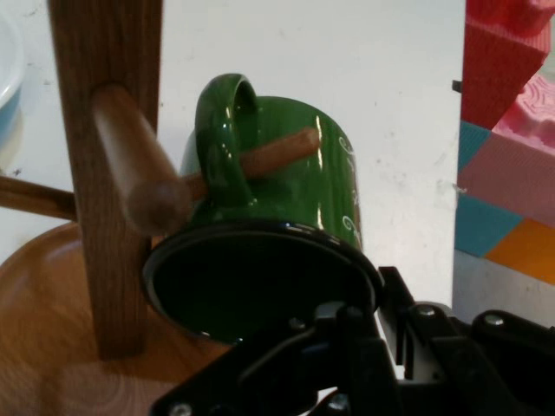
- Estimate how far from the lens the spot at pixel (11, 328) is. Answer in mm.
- 279 mm or so.
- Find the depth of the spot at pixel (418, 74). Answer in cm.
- Close to 49.9 cm.
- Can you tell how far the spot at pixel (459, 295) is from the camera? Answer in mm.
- Close to 1116 mm.
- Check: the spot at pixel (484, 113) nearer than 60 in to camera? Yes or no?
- Yes
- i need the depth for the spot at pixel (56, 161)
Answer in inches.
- 13.9 in, roughly.
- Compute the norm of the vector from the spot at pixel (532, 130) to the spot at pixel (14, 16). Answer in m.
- Around 0.792 m, point to point.
